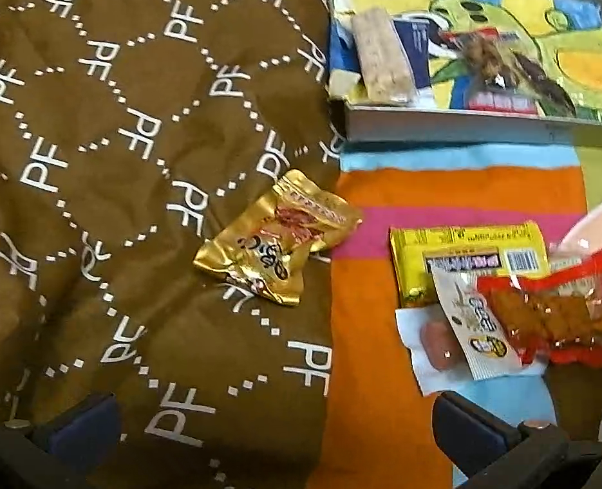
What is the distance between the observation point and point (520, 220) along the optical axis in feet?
1.090

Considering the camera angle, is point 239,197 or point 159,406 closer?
point 159,406

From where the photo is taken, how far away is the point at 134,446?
187mm

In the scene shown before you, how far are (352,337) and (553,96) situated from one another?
290 mm

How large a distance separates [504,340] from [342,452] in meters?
0.116

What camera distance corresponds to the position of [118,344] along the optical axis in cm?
25.0

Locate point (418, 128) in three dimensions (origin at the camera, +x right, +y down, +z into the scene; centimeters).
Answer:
(8.8, -8.8, 34.7)

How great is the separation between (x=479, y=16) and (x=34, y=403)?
0.535 m

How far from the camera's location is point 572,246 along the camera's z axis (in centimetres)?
32.8

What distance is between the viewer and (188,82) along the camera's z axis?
340mm

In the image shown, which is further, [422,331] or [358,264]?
[358,264]

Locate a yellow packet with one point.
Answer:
(469, 252)

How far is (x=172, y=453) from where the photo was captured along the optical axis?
190 millimetres

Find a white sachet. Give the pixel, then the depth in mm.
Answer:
(475, 326), 265 mm

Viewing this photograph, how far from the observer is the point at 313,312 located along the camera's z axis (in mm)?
282

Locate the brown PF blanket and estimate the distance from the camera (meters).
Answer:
[15, 146], 0.267 meters

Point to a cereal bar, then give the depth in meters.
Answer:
[382, 56], 0.354 meters

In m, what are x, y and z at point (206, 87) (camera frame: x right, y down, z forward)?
(-0.068, -0.116, 0.335)

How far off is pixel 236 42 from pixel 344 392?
0.869 feet

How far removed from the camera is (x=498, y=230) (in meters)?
0.316

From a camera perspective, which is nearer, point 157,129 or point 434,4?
point 157,129
